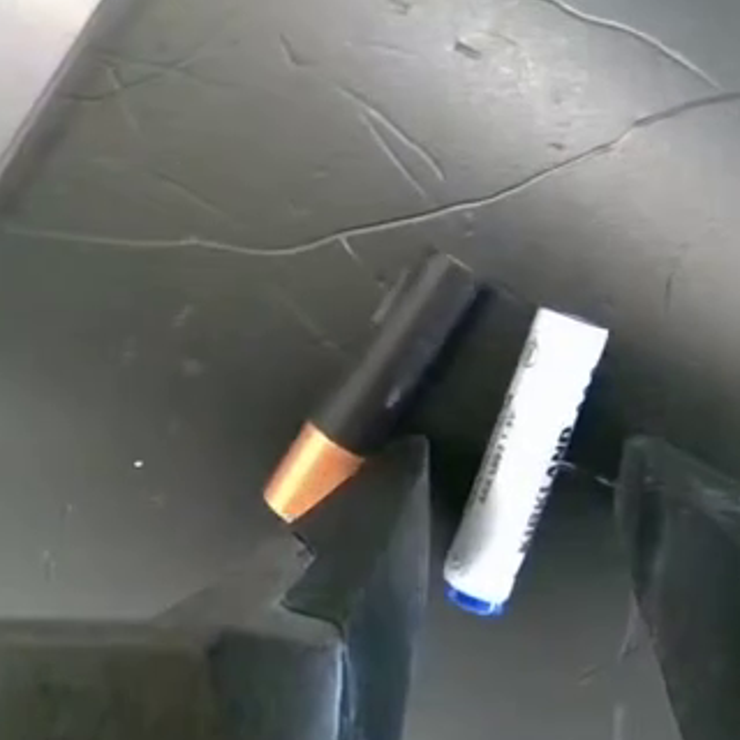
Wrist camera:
**Would pushing the dark copper-banded battery at (354, 419) away from the white battery at (565, 341) send it rightward in this image?**
no

**If I tell someone standing where the camera is to look left of the white battery at (565, 341) to find the dark copper-banded battery at (354, 419), is that correct advice?**
yes

